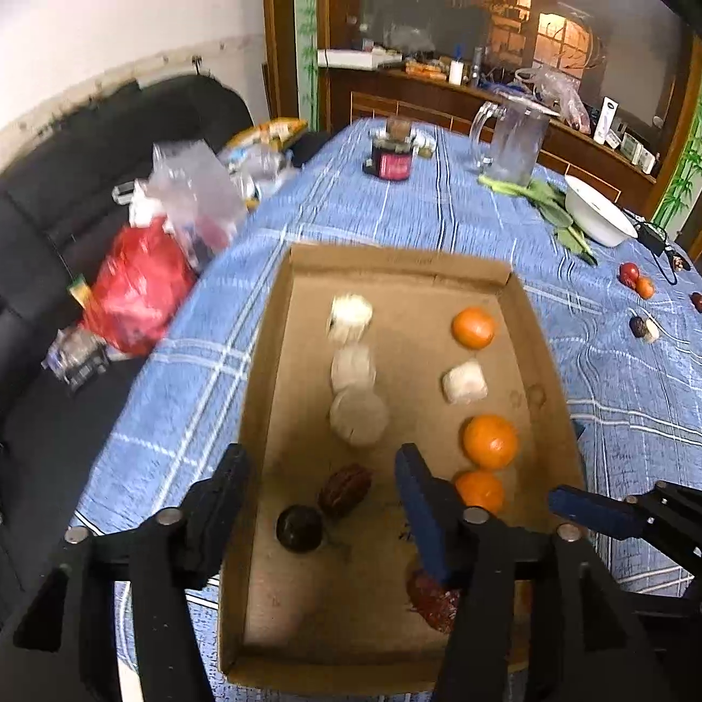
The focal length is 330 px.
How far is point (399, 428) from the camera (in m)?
0.208
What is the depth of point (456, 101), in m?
0.712
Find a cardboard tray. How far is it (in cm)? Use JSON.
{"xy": [265, 346], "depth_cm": 21.3}
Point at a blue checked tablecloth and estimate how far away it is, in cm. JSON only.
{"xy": [378, 216], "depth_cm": 34.5}
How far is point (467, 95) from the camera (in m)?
0.676
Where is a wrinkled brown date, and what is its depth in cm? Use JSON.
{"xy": [344, 489], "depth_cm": 17.1}
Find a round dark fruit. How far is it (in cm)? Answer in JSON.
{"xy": [300, 528], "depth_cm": 15.7}
